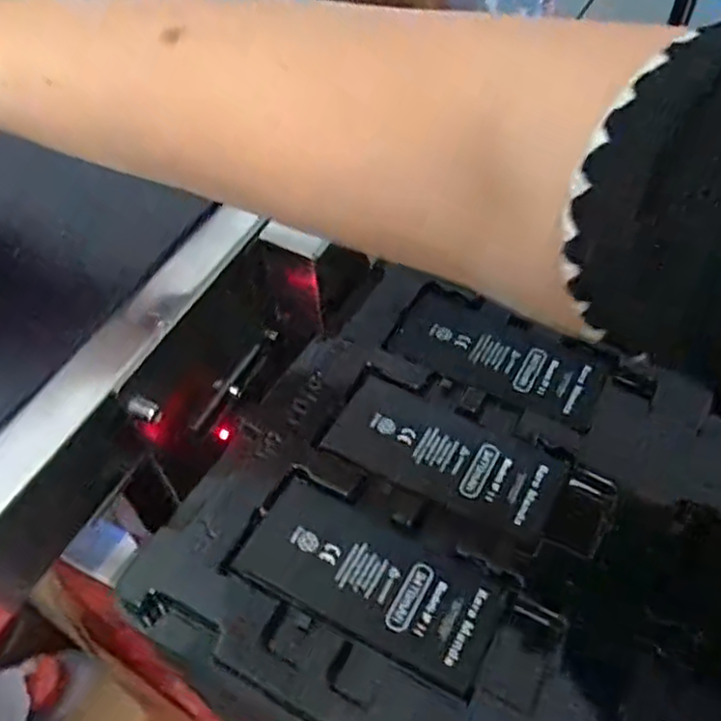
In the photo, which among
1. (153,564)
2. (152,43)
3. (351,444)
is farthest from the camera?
(351,444)

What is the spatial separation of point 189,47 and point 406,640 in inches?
8.38

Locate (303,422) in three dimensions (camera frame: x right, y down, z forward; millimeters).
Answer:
(-25, 28, 310)

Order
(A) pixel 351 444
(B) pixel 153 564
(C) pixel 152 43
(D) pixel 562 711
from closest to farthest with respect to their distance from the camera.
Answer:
(C) pixel 152 43
(D) pixel 562 711
(B) pixel 153 564
(A) pixel 351 444

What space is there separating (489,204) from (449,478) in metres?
0.13

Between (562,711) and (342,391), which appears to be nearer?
(562,711)

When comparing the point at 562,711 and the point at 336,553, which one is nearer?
the point at 562,711

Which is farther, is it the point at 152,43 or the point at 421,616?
the point at 421,616

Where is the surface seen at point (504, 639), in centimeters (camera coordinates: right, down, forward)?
(5.3, 10.3, 25.2)

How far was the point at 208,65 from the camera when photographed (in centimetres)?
21.2

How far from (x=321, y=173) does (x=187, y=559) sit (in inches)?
6.07

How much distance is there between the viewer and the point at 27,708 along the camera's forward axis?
644mm

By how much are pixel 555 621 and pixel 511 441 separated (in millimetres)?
77

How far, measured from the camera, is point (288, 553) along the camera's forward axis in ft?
0.90

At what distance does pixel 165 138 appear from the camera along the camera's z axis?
0.765 ft

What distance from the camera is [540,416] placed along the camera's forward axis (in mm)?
310

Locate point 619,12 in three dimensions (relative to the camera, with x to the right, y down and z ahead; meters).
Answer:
(0.474, -0.636, 1.242)

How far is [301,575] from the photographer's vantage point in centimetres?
26.8

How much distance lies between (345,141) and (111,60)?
3.20 inches

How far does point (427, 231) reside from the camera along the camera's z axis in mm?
218

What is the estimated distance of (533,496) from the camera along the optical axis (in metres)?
0.28

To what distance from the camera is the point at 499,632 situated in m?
0.25

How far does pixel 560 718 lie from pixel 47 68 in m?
0.28
